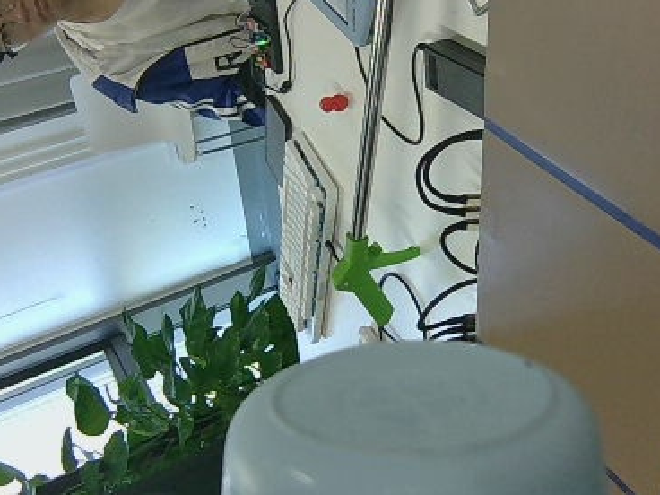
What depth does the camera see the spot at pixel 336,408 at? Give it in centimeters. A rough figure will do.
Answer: 13
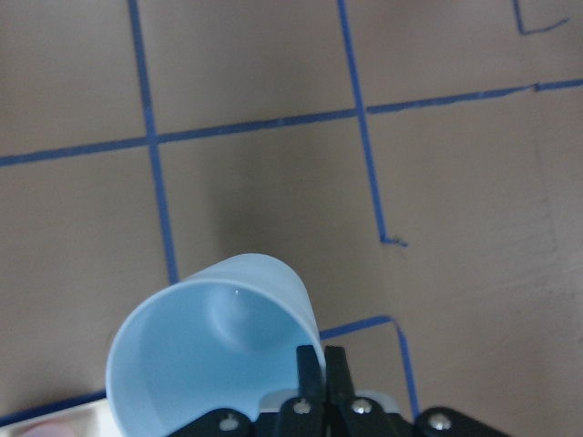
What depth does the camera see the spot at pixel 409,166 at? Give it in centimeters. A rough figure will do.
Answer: 51
